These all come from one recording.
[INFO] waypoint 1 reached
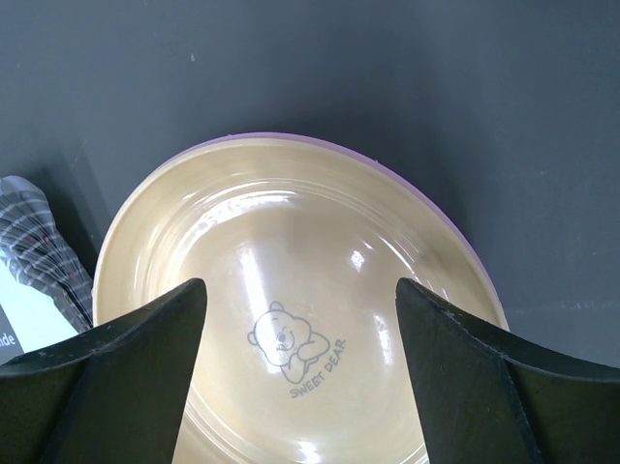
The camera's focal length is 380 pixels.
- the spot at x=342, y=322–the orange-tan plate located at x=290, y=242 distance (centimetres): 4.4
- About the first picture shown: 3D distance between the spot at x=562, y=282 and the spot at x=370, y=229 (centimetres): 8.0
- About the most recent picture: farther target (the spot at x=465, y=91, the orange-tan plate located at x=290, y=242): orange-tan plate located at x=290, y=242
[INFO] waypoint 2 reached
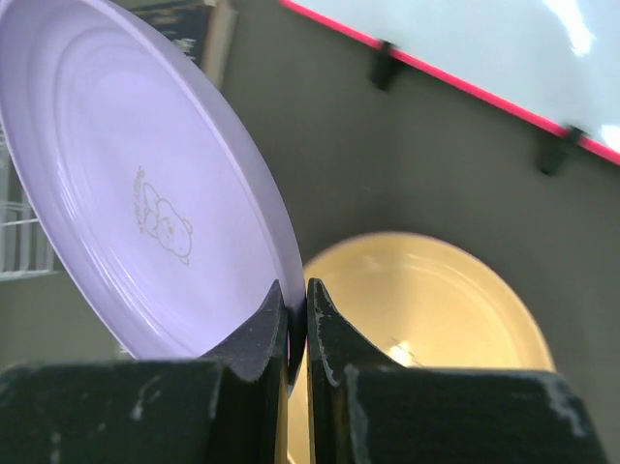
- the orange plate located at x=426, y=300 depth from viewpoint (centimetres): 27.8
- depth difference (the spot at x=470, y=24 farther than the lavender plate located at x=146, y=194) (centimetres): 6.2
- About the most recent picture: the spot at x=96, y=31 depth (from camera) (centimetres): 14.0
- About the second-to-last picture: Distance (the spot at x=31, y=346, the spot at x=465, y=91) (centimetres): 30.7
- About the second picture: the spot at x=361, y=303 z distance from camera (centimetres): 29.5
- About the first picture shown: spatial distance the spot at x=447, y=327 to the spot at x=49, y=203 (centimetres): 24.4
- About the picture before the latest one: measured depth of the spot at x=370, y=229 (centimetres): 15.5
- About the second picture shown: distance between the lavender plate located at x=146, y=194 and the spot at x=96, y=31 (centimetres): 7.3
